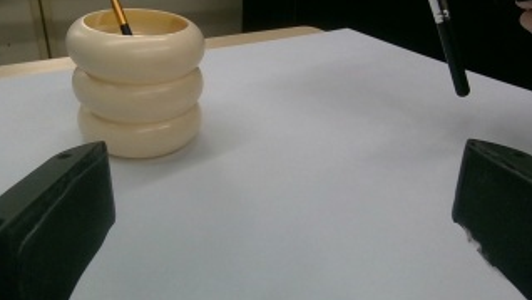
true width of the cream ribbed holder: 10 cm
